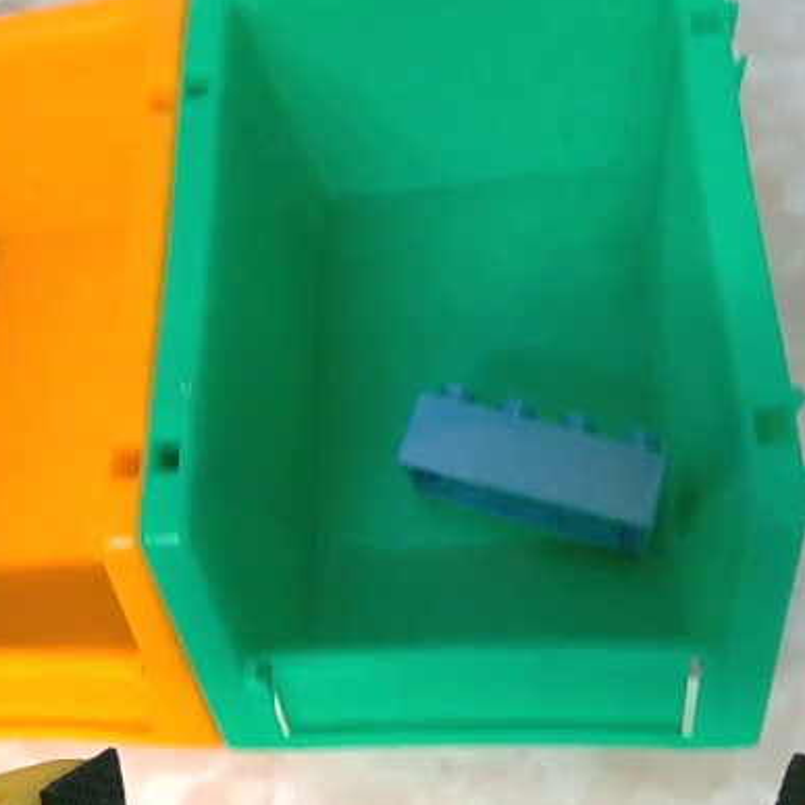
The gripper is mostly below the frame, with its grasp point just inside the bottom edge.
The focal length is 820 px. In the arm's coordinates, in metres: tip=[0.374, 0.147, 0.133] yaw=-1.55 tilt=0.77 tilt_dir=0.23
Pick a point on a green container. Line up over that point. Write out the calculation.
Green container: pixel (733, 506)
Spot straight below the gripper: (539, 769)
Error right in the image ~ 0.044 m
Error up in the image ~ 0.049 m
Image right, in the arm's axes = (cos(yaw), sin(yaw)) = (cos(-1.55), sin(-1.55)) = (0.021, -1.000)
Image up, in the arm's axes = (-sin(yaw), cos(yaw)) = (1.000, 0.021)
Move = error right * image right + error up * image up = 0.044 * (0.021, -1.000) + 0.049 * (1.000, 0.021) = (0.050, -0.043) m
Goal = tip + move = (0.374, 0.147) + (0.050, -0.043) = (0.424, 0.104) m
Distance to move = sqrt(0.050**2 + (-0.043)**2) = 0.066 m
Lined up to begin with (within 0.02 m)? 0.066 >= 0.02, so no
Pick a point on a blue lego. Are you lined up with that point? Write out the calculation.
Blue lego: pixel (535, 469)
Spot straight below the gripper: (539, 769)
Error right in the image ~ 0.005 m
Error up in the image ~ 0.069 m
Image right, in the arm's axes = (cos(yaw), sin(yaw)) = (cos(-1.55), sin(-1.55)) = (0.021, -1.000)
Image up, in the arm's axes = (-sin(yaw), cos(yaw)) = (1.000, 0.021)
Move = error right * image right + error up * image up = 0.005 * (0.021, -1.000) + 0.069 * (1.000, 0.021) = (0.069, -0.004) m
Goal = tip + move = (0.374, 0.147) + (0.069, -0.004) = (0.443, 0.143) m
Distance to move = sqrt(0.069**2 + (-0.004)**2) = 0.069 m
Lined up (within 0.02 m)? 0.069 >= 0.02, so no
